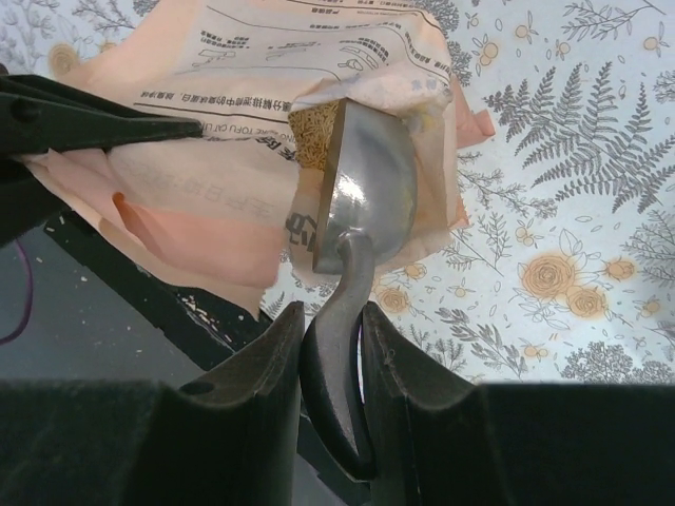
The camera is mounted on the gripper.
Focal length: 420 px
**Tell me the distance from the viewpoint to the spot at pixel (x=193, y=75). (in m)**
Approximately 0.219 m

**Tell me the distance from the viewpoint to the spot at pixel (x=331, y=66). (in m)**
Approximately 0.210 m

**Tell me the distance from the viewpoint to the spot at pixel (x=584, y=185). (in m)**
Approximately 0.334 m

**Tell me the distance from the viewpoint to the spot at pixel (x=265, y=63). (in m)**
Approximately 0.219 m

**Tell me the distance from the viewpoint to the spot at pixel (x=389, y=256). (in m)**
Approximately 0.179 m

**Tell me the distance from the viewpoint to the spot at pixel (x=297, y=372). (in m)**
Approximately 0.115 m

